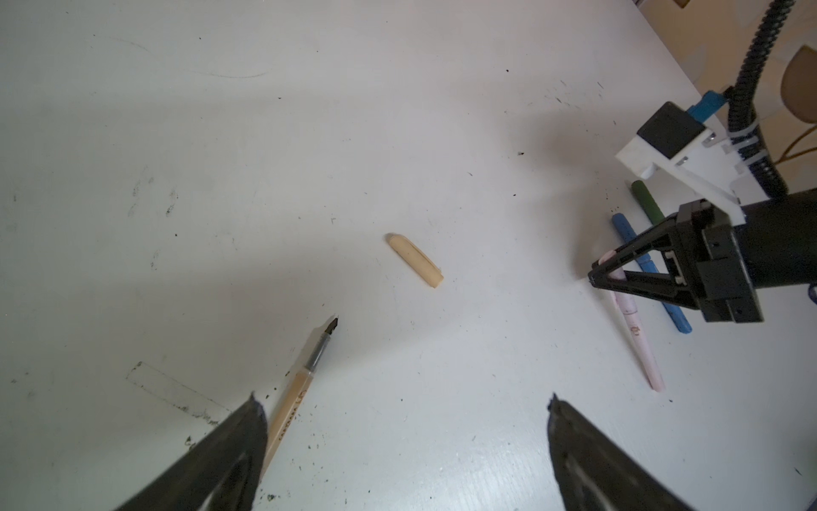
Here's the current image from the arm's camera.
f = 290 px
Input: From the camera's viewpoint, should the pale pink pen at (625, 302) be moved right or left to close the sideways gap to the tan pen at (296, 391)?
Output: Left
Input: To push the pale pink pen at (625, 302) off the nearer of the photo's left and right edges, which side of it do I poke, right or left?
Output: Left
